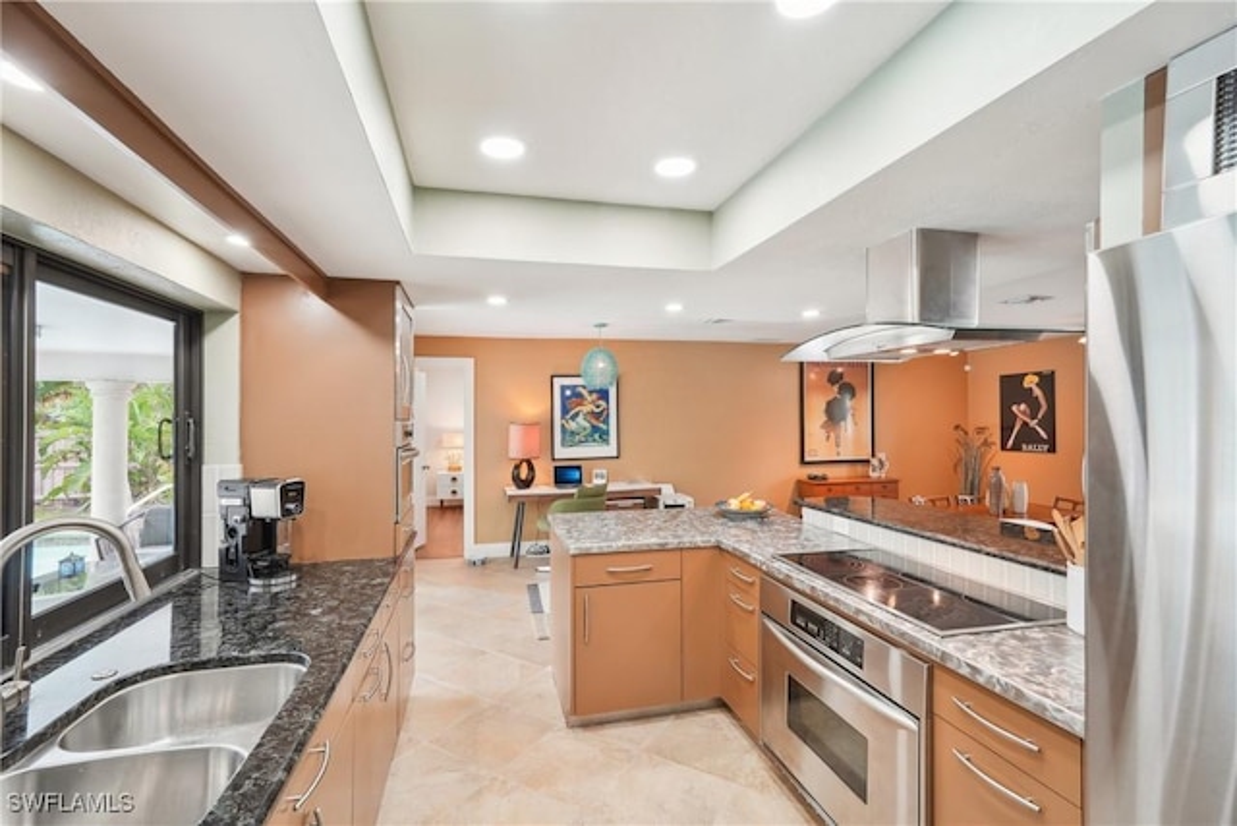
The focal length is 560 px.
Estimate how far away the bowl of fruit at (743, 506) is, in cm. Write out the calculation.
Endpoints: (716, 508), (770, 506)
Physical size ≈ 30.9 cm
Size in pixels = √((770 - 716)² + (508 - 506)²) = 54 px
Distance = focal length · physical size / size in pixels = 560 · 30.9 / 54 = 320.4 cm
